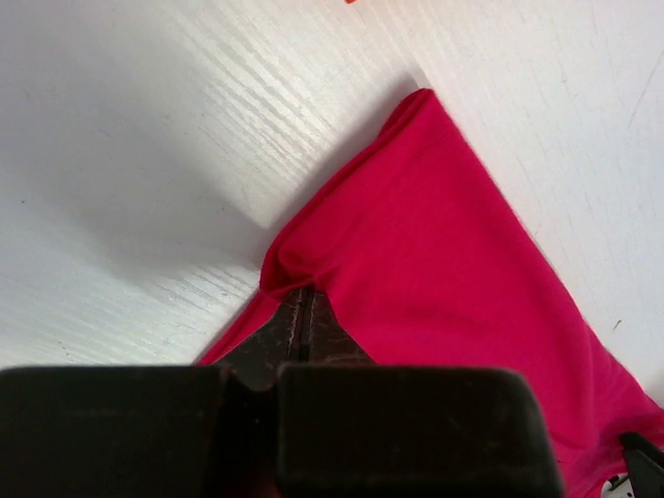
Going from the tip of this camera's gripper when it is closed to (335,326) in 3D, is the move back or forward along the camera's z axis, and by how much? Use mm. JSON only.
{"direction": "back", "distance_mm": 44}

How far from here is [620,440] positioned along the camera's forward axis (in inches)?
16.65

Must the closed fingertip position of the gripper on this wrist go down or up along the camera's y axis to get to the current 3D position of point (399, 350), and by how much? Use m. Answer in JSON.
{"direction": "down", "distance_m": 0.031}

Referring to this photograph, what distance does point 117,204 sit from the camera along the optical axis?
0.398 feet

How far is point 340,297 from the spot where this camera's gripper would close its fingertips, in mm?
20

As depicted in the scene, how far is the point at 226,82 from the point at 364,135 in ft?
0.161

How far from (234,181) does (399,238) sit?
7.0 centimetres

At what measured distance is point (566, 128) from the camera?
0.572 feet

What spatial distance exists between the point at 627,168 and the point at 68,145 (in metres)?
0.243

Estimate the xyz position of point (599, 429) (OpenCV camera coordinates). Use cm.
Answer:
(25.6, 16.4, 37.5)

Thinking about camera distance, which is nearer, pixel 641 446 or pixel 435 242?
pixel 435 242

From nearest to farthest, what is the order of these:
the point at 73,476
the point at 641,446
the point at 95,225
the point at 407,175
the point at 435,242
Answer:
the point at 73,476 → the point at 95,225 → the point at 407,175 → the point at 435,242 → the point at 641,446

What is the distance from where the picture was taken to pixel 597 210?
213mm

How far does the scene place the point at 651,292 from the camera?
0.949 ft

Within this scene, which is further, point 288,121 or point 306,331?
point 288,121

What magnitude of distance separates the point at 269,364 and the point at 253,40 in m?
0.087

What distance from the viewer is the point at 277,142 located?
0.130 meters

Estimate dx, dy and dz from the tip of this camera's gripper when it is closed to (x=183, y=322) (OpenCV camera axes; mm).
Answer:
(-47, 9, 2)

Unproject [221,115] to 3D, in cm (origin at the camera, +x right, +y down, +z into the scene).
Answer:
(-3.0, -4.0, 11.9)

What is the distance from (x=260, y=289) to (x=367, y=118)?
2.90 inches

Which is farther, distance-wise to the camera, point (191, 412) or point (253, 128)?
point (253, 128)

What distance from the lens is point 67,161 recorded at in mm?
110

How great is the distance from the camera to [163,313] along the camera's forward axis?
0.147 m

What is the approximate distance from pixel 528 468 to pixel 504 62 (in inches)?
5.98

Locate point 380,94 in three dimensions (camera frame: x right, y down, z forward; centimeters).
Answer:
(1.9, -5.2, 13.4)

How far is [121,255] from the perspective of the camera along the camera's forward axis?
0.130 m

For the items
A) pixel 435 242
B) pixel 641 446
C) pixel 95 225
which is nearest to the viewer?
pixel 95 225
